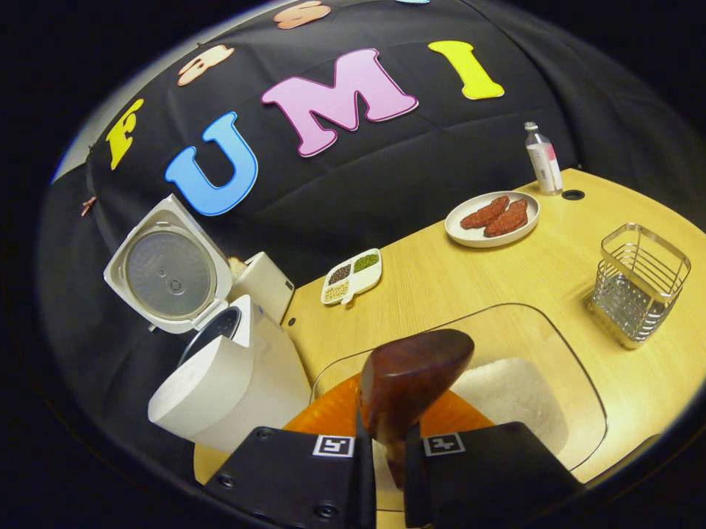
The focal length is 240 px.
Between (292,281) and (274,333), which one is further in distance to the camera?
(292,281)

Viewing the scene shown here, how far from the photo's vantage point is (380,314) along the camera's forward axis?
0.384 meters

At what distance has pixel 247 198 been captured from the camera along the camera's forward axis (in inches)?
23.85

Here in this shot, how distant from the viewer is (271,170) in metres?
0.568

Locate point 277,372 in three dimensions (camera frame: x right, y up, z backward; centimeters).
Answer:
(-9.7, -14.8, -25.1)

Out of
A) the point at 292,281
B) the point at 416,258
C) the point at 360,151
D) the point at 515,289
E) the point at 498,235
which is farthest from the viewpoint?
the point at 292,281

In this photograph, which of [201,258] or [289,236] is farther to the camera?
[289,236]

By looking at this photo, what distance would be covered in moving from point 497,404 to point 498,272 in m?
0.222

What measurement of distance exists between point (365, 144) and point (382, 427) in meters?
0.629

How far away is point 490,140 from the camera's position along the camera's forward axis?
0.499 meters

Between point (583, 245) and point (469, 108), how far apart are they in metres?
0.523

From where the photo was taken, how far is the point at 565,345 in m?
0.153

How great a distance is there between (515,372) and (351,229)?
1.864 feet

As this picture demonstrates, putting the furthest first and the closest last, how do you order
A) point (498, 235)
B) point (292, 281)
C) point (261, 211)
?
point (292, 281), point (261, 211), point (498, 235)

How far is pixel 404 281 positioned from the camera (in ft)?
1.397

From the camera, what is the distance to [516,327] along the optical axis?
0.706 ft

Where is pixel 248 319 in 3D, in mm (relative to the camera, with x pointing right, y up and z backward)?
(-142, -81, -286)

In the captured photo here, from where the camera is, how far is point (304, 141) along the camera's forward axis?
52.9 centimetres

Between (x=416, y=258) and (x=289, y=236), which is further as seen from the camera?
(x=289, y=236)

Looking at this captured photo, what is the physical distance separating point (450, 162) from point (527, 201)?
0.867 feet

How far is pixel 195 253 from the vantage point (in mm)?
343

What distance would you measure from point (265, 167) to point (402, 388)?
659 millimetres

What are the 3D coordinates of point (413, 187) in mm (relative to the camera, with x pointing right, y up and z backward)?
(159, 238, -591)
